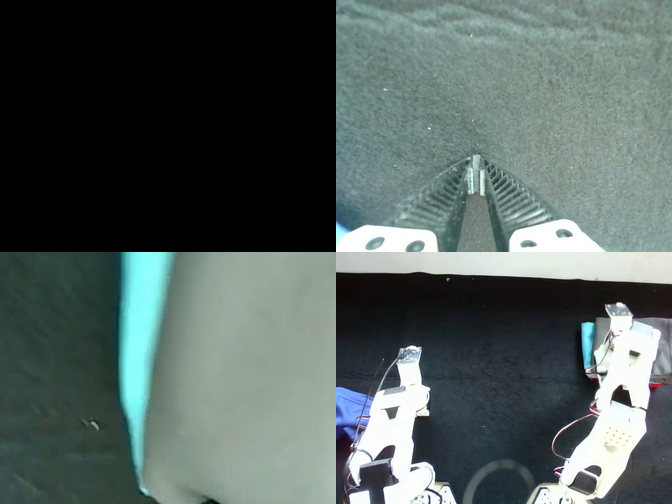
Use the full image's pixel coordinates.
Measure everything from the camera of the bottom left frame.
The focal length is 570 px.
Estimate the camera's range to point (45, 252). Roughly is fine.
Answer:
0.15 m
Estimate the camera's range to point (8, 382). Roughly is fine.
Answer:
0.16 m
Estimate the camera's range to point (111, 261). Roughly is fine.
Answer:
0.15 m
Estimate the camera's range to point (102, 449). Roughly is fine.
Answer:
0.16 m
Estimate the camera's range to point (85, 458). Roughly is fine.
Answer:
0.16 m
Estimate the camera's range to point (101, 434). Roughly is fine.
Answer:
0.16 m
